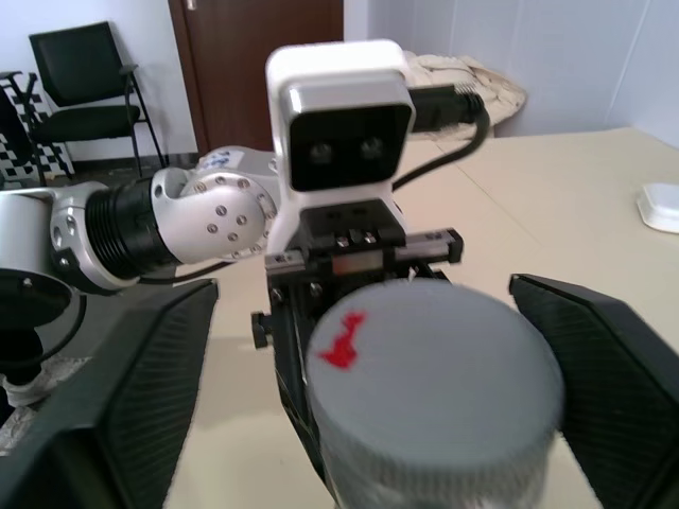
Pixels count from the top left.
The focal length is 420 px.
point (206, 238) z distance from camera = 22.4 cm
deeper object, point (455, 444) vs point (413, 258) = point (413, 258)
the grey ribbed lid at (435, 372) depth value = 7.7 cm
